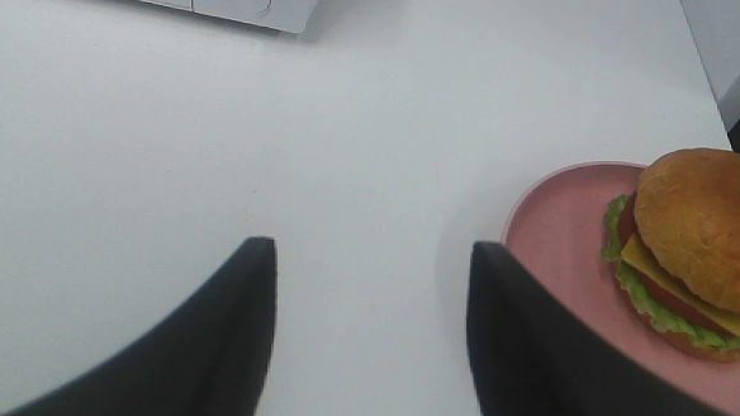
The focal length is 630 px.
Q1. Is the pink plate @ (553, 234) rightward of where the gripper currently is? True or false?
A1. True

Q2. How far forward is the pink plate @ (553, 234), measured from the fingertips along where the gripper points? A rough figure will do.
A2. About 27 centimetres

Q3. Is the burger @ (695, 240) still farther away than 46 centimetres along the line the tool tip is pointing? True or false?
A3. False

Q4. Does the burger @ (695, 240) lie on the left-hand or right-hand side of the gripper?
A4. Right

